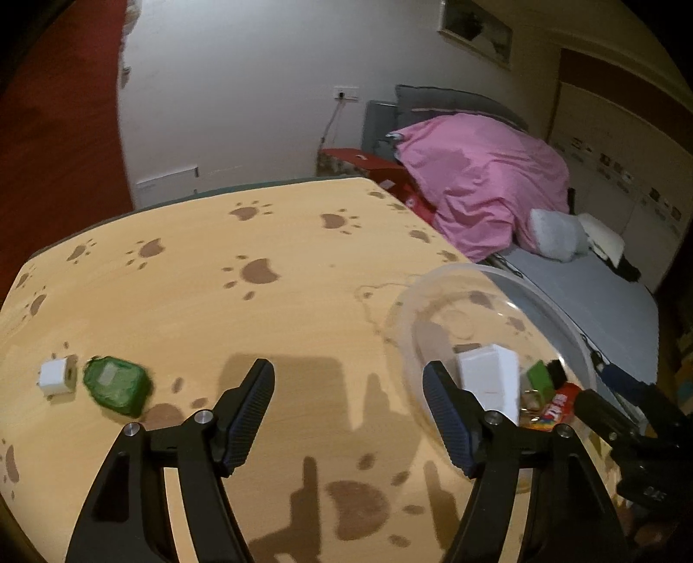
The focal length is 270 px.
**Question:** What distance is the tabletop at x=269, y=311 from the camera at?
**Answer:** 0.237 meters

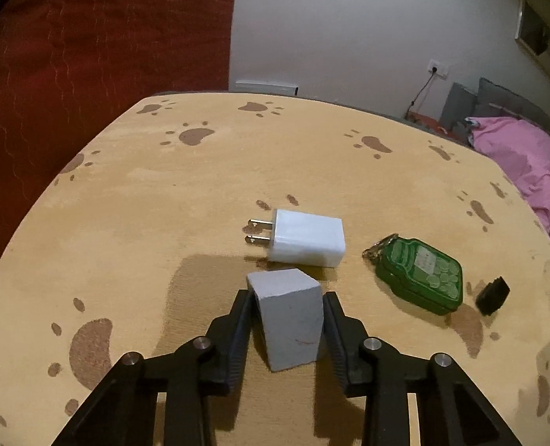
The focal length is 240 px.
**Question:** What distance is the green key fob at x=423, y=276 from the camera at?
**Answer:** 0.128 meters

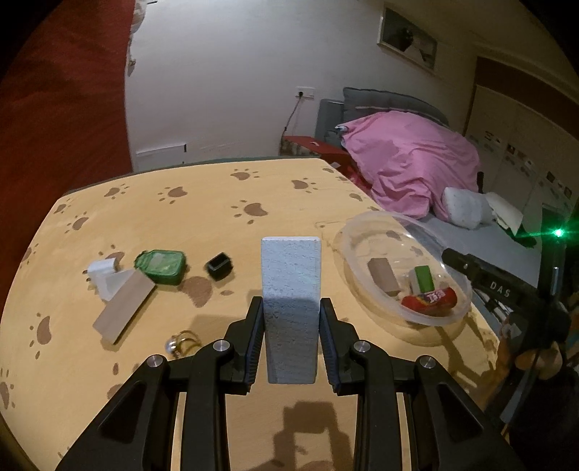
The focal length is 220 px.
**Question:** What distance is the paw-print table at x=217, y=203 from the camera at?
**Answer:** 0.375 meters

